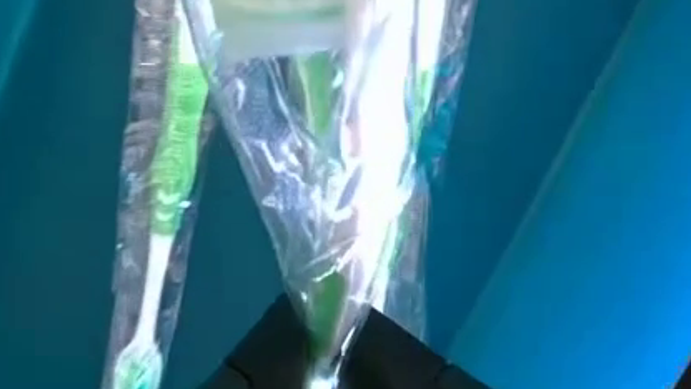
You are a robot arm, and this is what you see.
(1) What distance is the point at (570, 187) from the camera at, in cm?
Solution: 18.8
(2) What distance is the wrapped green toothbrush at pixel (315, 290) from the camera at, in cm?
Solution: 8.9
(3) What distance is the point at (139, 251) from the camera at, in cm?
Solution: 15.9
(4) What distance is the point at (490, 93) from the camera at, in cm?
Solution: 18.3
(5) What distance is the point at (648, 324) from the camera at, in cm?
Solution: 14.9
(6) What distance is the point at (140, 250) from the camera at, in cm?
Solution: 15.9
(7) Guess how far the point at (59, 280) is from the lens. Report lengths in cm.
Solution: 15.5
